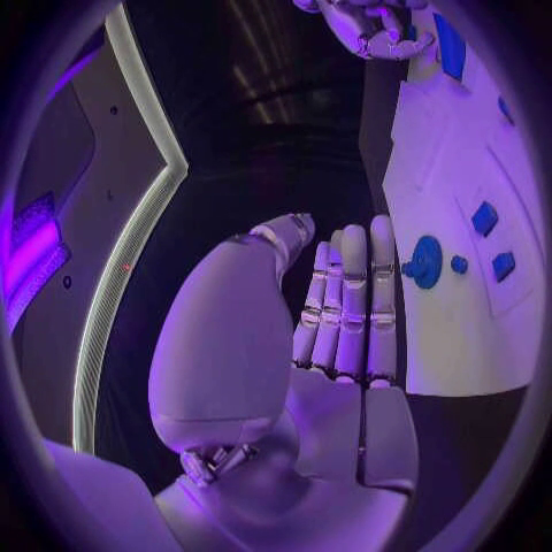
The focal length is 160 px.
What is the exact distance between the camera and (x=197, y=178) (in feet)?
4.121

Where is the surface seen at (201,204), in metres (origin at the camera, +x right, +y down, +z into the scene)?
(-0.595, -0.450, 1.088)

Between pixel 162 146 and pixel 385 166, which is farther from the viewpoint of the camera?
pixel 162 146

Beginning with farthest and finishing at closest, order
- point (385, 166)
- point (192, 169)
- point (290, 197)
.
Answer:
point (192, 169), point (290, 197), point (385, 166)

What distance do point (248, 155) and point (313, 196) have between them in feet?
2.300

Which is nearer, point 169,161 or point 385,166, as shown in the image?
point 385,166

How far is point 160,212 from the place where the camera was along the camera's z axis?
45.79 inches

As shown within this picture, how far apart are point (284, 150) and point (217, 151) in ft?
2.107

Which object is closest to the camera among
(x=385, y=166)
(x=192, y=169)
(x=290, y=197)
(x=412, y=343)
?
(x=412, y=343)

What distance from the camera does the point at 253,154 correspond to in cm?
116.6

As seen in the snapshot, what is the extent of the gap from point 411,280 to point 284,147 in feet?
3.917

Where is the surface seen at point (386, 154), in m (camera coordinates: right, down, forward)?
(0.254, -0.226, 0.268)

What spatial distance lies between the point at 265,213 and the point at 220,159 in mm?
837

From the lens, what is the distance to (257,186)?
100.9 cm

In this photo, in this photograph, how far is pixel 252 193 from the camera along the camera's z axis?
99.5cm

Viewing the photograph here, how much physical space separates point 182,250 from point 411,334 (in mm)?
1190

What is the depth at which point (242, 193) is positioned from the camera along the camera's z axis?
101.9 centimetres

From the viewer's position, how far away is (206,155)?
1.269 m

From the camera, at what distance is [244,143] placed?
1122 millimetres

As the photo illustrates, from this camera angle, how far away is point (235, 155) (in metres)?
1.225

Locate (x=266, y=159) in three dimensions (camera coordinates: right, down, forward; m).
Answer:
(-0.094, -0.740, 1.106)

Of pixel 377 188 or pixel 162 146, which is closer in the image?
pixel 377 188

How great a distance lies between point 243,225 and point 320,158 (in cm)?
70.9
